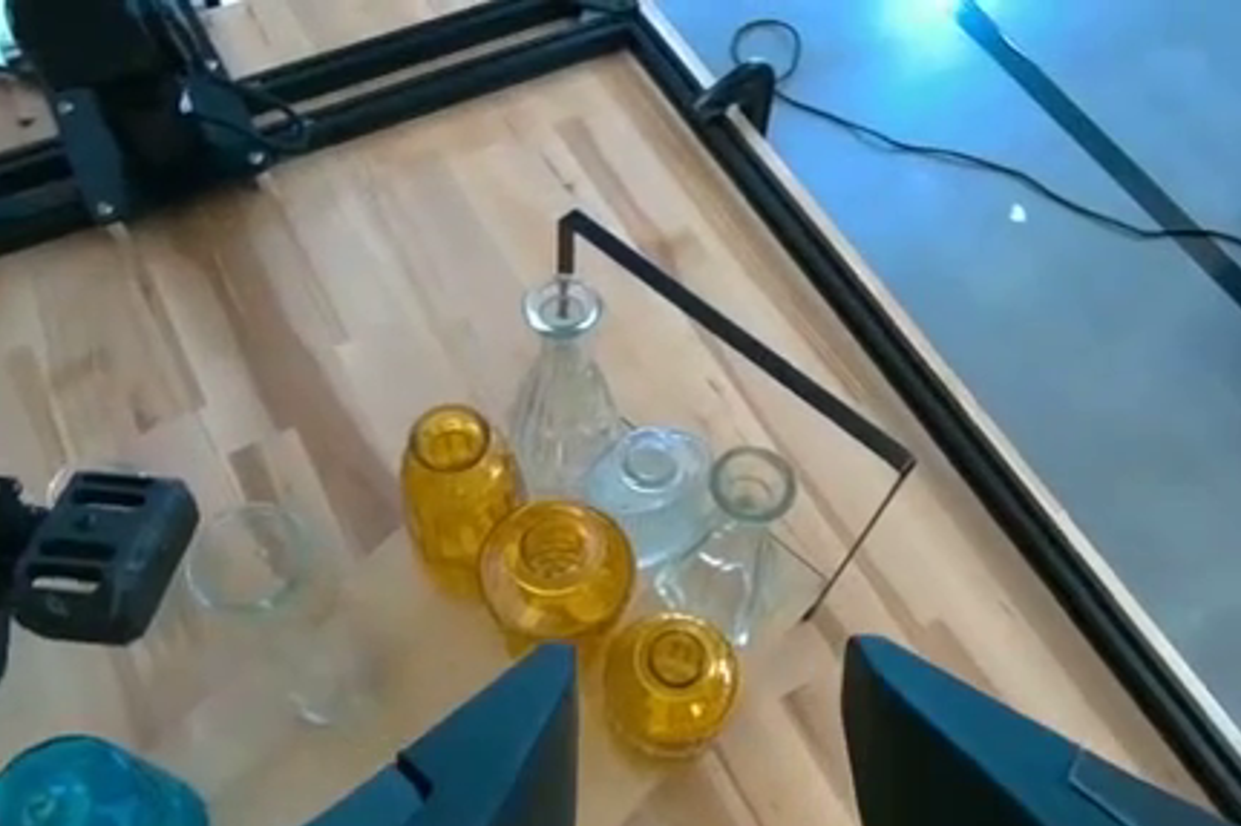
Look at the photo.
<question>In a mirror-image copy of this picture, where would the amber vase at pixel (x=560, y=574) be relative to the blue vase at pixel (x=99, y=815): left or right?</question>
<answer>left</answer>
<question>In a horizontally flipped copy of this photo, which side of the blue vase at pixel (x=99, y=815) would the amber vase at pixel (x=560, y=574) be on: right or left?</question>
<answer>left</answer>
